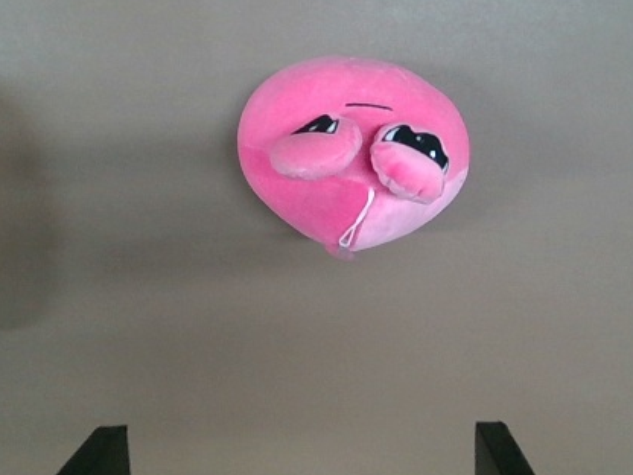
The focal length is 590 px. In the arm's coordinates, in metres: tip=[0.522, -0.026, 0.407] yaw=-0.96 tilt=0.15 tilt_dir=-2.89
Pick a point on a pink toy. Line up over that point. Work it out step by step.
Pink toy: pixel (353, 148)
Spot straight below the gripper: (341, 207)
Offset right in the picture ≈ 0.009 m
Offset up in the picture ≈ 0.048 m
Picture right, in the arm's axes = (cos(yaw), sin(yaw)) = (cos(-0.96), sin(-0.96)) = (0.574, -0.819)
Picture up, in the arm's axes = (-sin(yaw), cos(yaw)) = (0.819, 0.574)
Move = offset right × picture right + offset up × picture up = 0.009 × (0.574, -0.819) + 0.048 × (0.819, 0.574) = (0.044, 0.020) m
Goal = tip + move = (0.522, -0.026) + (0.044, 0.020) = (0.566, -0.006) m
Distance to move = √(0.044² + 0.020²) = 0.048 m
Lined up already (within 0.02 m)? 0.048 ≥ 0.02, so no
